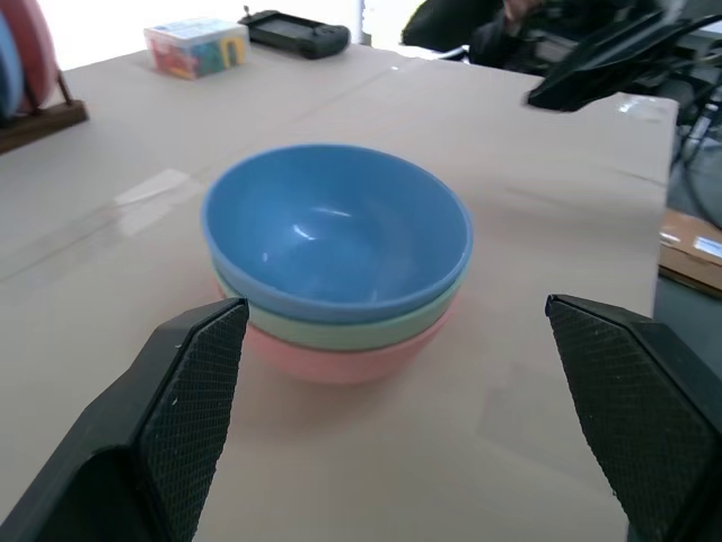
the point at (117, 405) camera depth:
6.1 centimetres
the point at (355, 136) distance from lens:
48.3 centimetres
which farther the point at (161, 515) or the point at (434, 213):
the point at (434, 213)
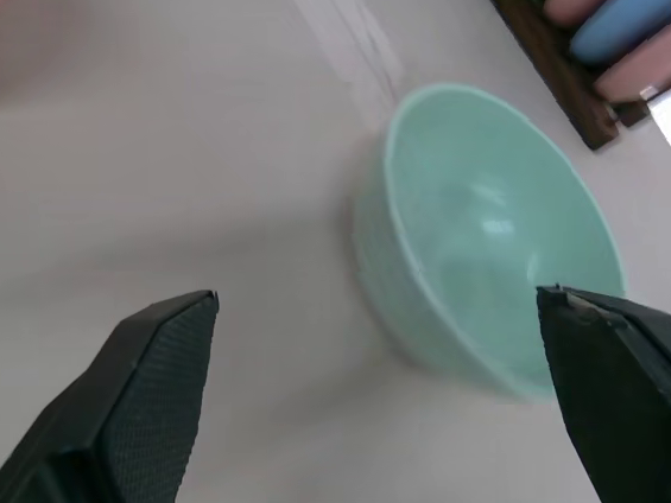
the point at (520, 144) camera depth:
23.0 centimetres
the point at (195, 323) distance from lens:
8.9 centimetres
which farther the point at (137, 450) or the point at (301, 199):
the point at (301, 199)
